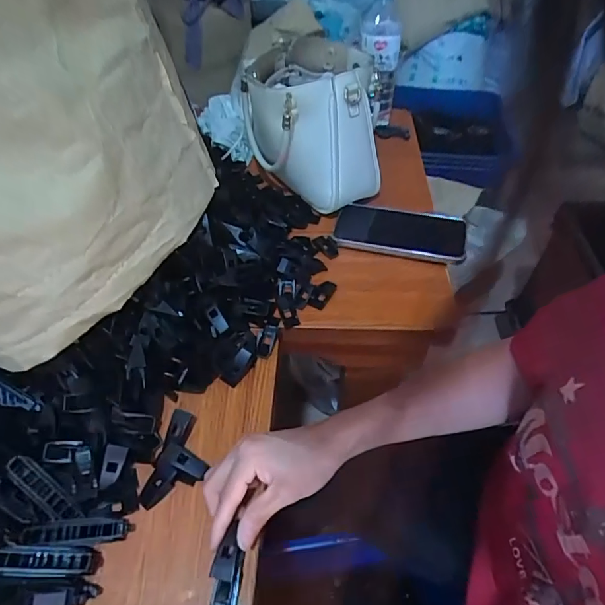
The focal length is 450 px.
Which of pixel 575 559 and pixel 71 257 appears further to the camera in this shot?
pixel 71 257

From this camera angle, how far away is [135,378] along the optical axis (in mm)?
422

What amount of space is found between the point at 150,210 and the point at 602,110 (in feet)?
6.265

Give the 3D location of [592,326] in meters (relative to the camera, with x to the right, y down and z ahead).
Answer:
(0.171, 0.014, 0.266)

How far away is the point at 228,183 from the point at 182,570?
17.50 inches

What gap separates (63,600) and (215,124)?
0.597 m

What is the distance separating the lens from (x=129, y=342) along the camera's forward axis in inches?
17.61

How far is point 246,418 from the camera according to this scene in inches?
16.89

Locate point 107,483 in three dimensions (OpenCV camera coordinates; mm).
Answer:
(-165, 153, 384)

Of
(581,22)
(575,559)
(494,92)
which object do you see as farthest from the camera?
(581,22)

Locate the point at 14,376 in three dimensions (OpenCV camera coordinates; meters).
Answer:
(-0.272, 0.070, 0.427)

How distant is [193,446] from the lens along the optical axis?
0.414 meters

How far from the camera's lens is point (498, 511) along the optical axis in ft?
1.337

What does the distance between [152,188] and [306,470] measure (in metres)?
0.295

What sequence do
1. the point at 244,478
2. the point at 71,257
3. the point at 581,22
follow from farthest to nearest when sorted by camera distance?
the point at 581,22 > the point at 71,257 > the point at 244,478

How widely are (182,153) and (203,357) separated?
0.213m

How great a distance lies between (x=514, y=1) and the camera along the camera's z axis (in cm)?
137.4

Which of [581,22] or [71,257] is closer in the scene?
[71,257]

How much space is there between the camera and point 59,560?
0.342m

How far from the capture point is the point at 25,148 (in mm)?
354

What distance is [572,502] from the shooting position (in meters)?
0.258

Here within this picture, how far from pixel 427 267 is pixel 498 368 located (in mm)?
193
